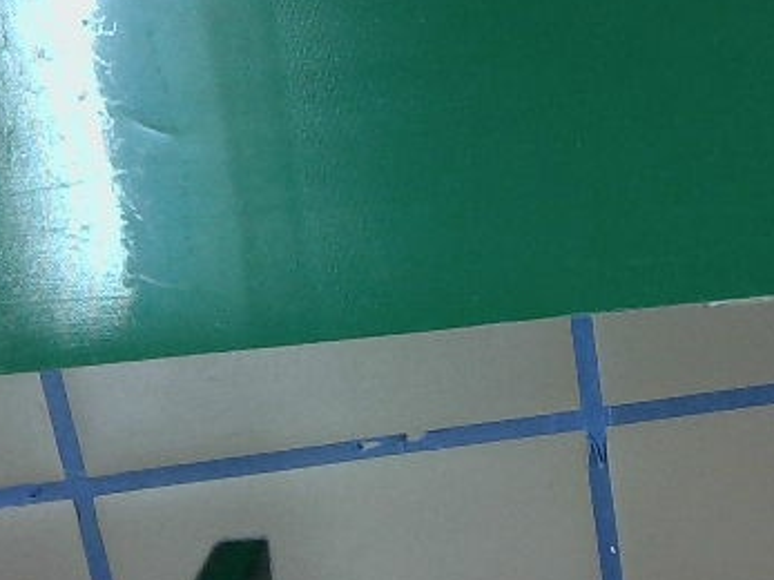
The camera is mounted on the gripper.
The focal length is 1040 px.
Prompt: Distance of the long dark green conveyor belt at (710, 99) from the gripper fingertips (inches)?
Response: 9.8

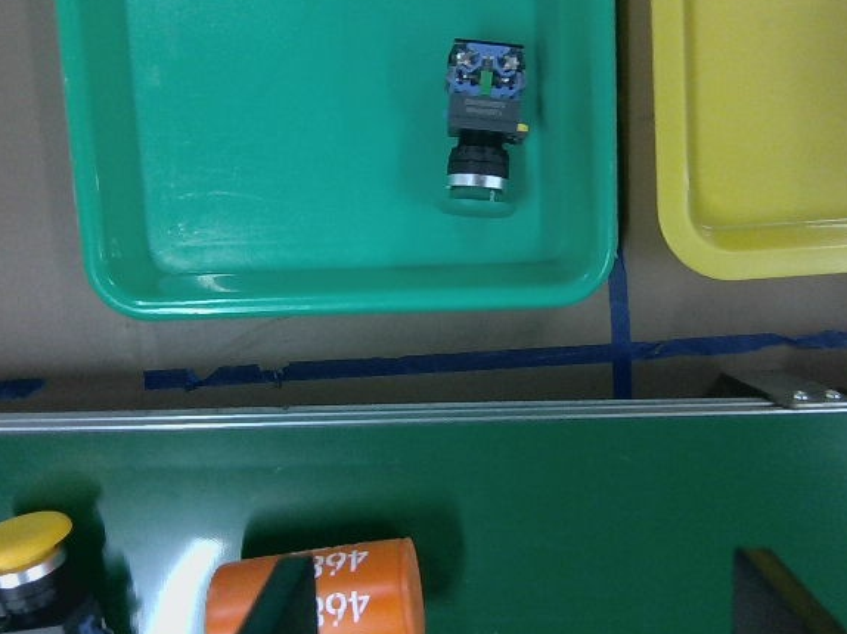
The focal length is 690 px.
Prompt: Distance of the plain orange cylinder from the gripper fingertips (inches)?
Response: 5.0

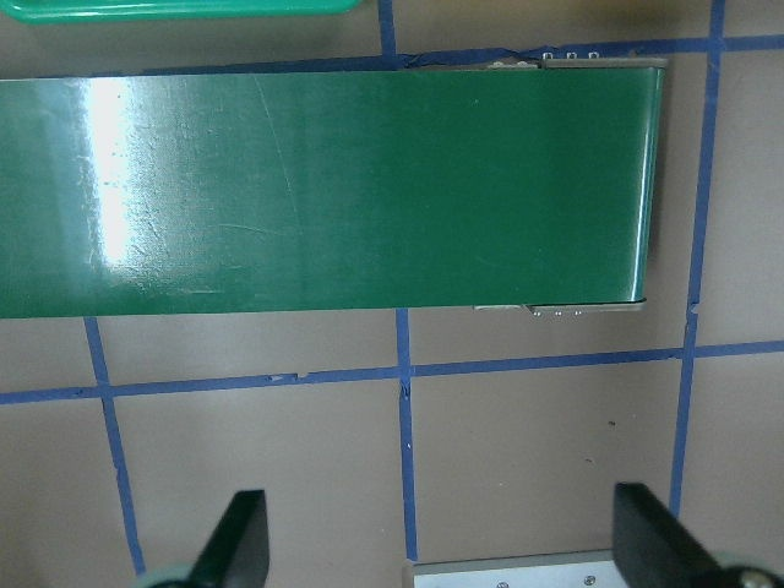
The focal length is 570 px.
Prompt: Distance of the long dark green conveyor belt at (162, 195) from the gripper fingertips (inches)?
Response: 11.1

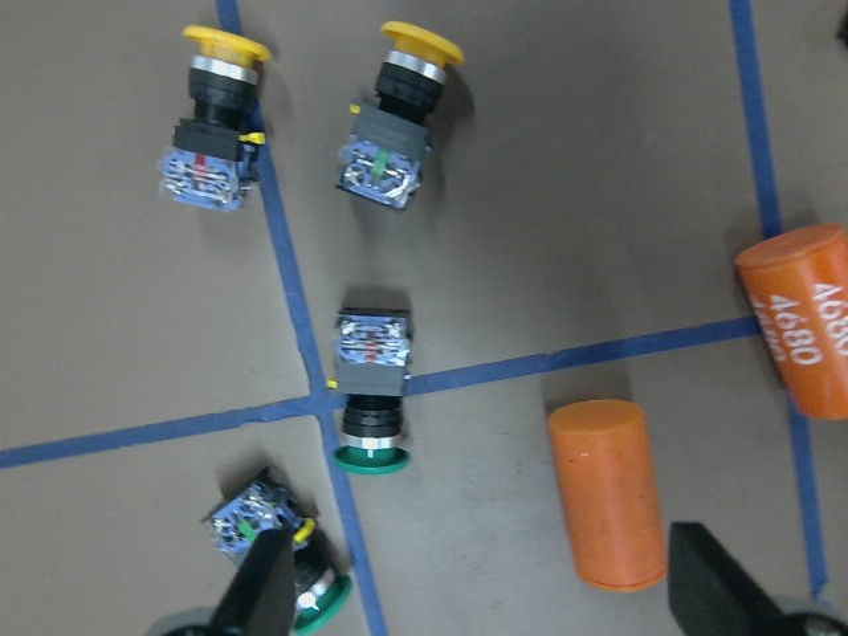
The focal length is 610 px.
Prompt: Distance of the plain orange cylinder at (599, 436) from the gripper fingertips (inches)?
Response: 5.4

